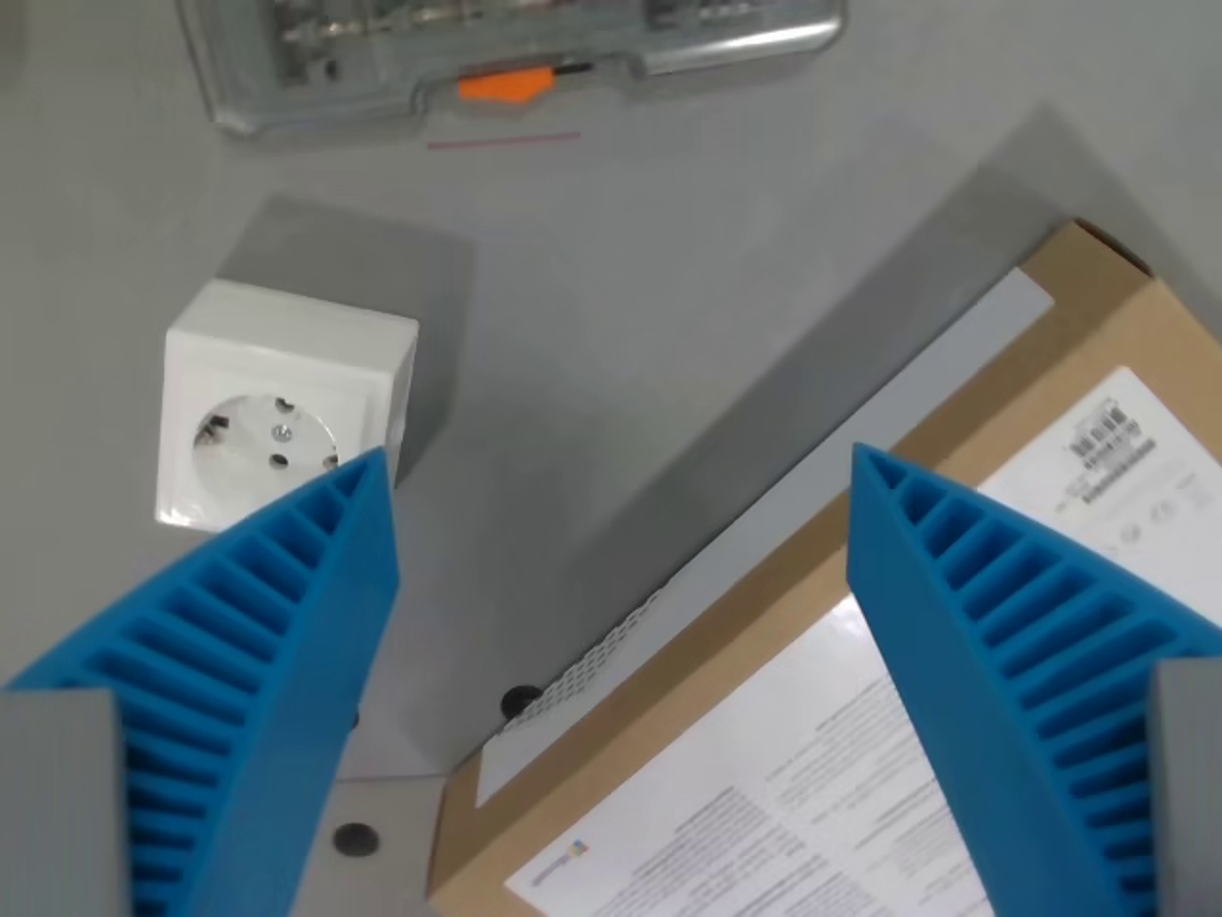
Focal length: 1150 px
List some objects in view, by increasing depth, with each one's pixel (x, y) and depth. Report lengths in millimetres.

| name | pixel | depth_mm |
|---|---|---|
| brown cardboard box | [1108, 312] | 301 |
| transparent plastic case | [260, 63] | 311 |
| white power socket | [266, 392] | 316 |

